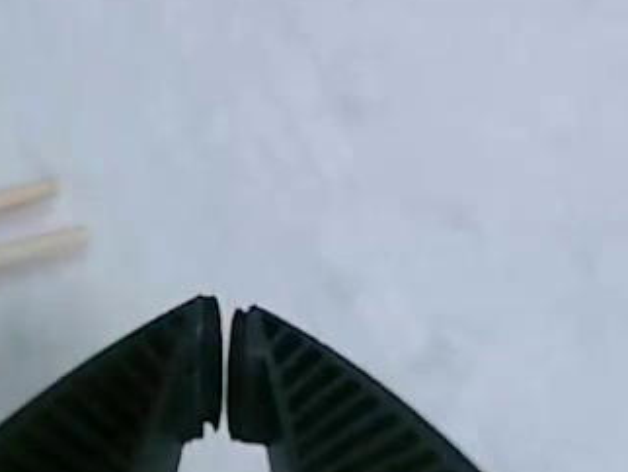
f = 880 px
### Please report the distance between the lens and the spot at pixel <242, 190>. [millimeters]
It's roughly 199 mm from the lens.

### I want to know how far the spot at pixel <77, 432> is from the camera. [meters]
Around 0.104 m.

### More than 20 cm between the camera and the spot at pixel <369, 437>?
Nope

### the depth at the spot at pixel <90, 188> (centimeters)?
19.8 cm from the camera.

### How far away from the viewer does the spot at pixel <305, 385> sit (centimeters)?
Its depth is about 11.7 cm.

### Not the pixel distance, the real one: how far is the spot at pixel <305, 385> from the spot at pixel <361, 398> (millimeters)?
Straight line: 8 mm.

